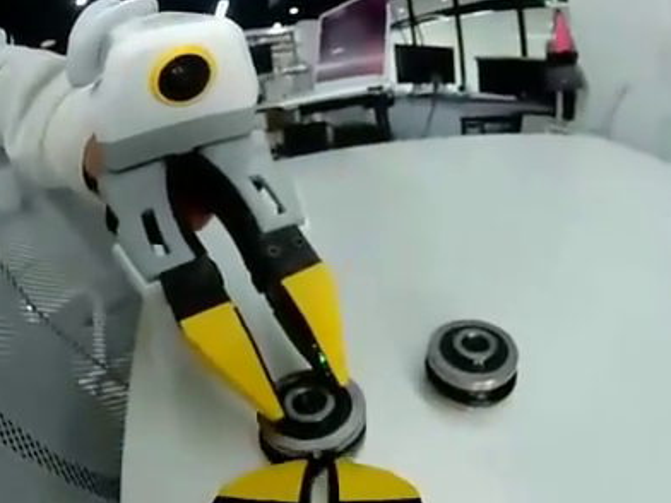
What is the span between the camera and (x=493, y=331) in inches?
5.95

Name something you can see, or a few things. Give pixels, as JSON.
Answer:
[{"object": "rubber ring", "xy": [314, 438]}]

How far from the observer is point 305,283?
0.137 metres

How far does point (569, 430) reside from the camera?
4.54 inches

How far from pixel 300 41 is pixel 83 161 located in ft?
18.295

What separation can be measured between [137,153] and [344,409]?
138mm

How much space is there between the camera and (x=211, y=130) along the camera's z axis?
0.508ft

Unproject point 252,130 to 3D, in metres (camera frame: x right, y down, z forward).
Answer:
(-0.041, -0.062, 0.173)

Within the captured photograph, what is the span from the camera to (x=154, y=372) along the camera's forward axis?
0.172 metres

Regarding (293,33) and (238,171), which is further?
(293,33)

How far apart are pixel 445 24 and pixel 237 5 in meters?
2.700

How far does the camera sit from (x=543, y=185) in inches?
16.11

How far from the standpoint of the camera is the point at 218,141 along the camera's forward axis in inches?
6.44

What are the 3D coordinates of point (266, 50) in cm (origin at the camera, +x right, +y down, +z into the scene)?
(-67.5, -208.3, 325.8)

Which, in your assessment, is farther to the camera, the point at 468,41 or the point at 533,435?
the point at 468,41

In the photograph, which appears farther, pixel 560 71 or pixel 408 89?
pixel 408 89

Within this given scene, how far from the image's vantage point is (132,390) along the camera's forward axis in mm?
158

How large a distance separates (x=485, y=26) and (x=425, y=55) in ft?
5.125
